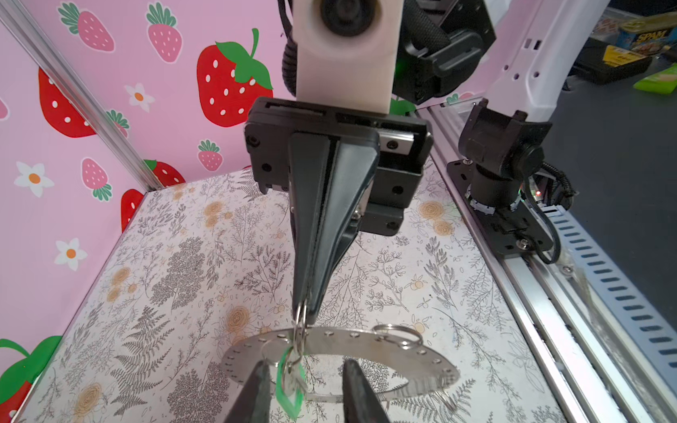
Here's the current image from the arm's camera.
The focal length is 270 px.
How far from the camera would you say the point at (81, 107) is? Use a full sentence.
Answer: The depth of the point at (81, 107) is 56.2cm.
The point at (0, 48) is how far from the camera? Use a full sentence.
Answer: Relative to the camera, the point at (0, 48) sits at a depth of 43.5cm.
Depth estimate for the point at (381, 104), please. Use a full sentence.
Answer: Relative to the camera, the point at (381, 104) sits at a depth of 14.5cm.
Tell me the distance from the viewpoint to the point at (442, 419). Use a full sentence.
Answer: The point at (442, 419) is at a depth of 29.0cm.
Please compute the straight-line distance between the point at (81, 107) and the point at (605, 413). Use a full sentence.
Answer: The point at (81, 107) and the point at (605, 413) are 97.3cm apart.
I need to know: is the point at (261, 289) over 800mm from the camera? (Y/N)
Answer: N.
